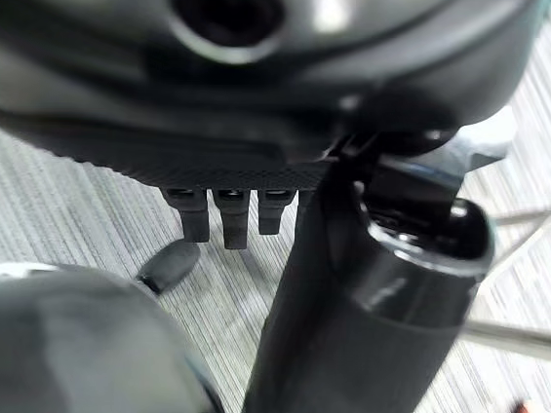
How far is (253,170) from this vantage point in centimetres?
8.2

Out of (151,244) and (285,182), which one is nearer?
(285,182)

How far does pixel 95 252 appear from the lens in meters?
0.587

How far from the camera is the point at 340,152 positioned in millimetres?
72

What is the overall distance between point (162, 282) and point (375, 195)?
1.558ft

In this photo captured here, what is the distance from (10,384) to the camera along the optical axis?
103 millimetres

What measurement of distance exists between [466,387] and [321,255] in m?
0.878

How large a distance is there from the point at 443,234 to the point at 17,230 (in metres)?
0.716

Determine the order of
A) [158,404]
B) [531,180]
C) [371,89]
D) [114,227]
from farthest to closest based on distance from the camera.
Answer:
1. [531,180]
2. [114,227]
3. [158,404]
4. [371,89]

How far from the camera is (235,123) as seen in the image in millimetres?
59

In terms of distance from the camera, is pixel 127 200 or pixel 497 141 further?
pixel 127 200

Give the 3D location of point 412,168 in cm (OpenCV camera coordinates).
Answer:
(2.9, -0.8, 6.4)

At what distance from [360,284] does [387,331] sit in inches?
0.48

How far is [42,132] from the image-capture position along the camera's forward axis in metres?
0.062

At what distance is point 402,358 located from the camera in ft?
0.217

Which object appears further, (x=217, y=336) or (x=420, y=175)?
(x=217, y=336)

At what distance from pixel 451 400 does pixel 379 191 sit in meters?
0.863

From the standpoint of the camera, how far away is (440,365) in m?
0.071

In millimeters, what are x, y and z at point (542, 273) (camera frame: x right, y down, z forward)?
(690, 173, 763)

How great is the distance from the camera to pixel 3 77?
5.2cm

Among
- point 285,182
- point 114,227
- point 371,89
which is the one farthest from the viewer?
point 114,227

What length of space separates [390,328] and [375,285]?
11 mm

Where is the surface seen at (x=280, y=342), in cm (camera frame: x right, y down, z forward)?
(0.1, 3.9, 8.5)
